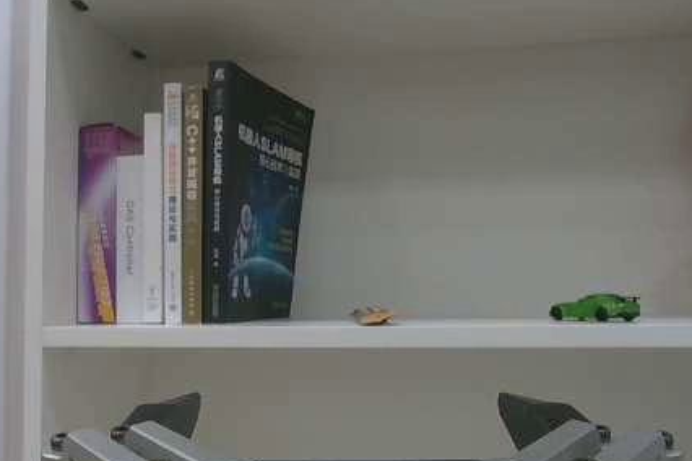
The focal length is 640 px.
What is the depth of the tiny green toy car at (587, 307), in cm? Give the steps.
True size ≈ 7.6 cm
Endpoints: (551, 307), (640, 307)
Size in pixels = 640 - 551 = 89 px
Distance = focal length * true size / size in pixels = 640 * 7.6 / 89 = 54.7 cm
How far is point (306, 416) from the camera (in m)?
0.784
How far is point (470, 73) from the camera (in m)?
0.766
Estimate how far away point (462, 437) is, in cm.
75.3
